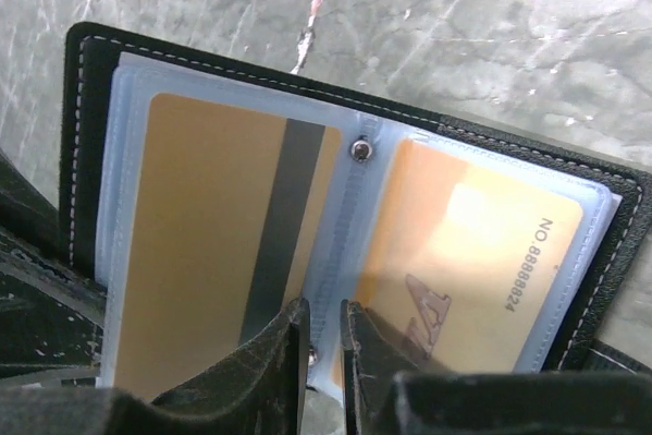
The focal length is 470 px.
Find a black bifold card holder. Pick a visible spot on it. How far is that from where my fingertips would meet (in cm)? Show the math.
Where the fingertips would meet: at (324, 313), depth ~ 14.9 cm
Black bifold card holder: at (268, 188), depth ~ 12.6 cm
Ahead = object depth - fingertip depth = 12.6 - 14.9 = -2.3 cm
Right of the fingertips ~ -1.4 cm
Down from the fingertips ~ -3.6 cm
Straight-line distance = sqrt(ahead**2 + right**2 + down**2) = sqrt((-2.3)**2 + (-1.4)**2 + (-3.6)**2) = 4.5 cm
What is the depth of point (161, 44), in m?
0.107
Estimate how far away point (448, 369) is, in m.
0.129
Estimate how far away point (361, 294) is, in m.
0.146
